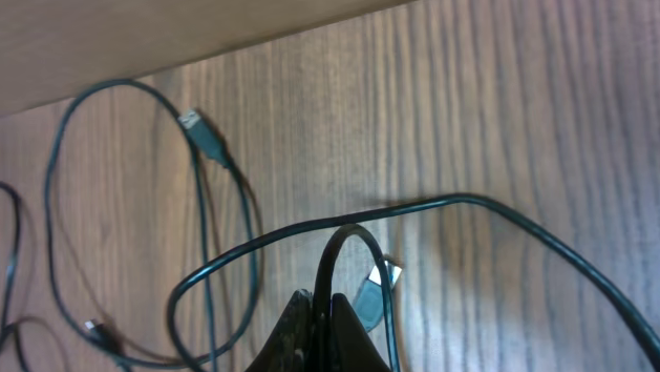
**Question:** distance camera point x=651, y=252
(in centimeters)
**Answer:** approximately 13.7 cm

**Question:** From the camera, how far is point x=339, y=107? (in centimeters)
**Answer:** approximately 19.0 cm

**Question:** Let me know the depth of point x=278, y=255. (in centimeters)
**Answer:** approximately 20.3 cm

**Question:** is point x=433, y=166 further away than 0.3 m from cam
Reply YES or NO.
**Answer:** NO

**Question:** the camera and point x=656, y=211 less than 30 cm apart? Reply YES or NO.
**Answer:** YES

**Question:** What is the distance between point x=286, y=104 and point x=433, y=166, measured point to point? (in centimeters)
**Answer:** approximately 9.2 cm

